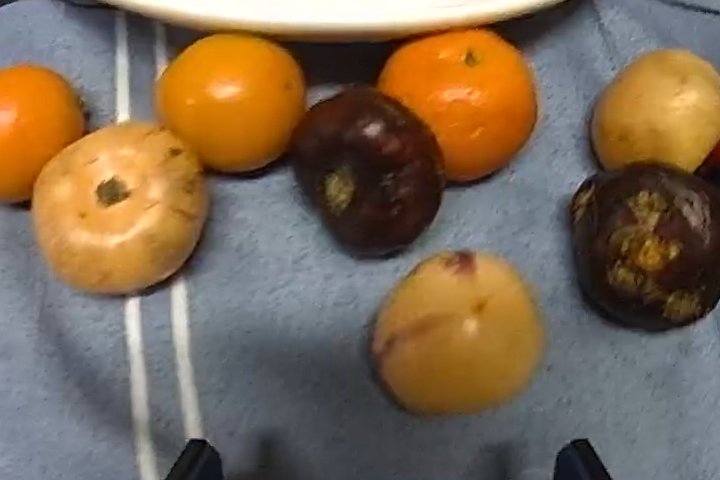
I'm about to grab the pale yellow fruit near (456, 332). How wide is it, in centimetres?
4.1
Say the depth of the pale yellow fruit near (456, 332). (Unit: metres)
0.134
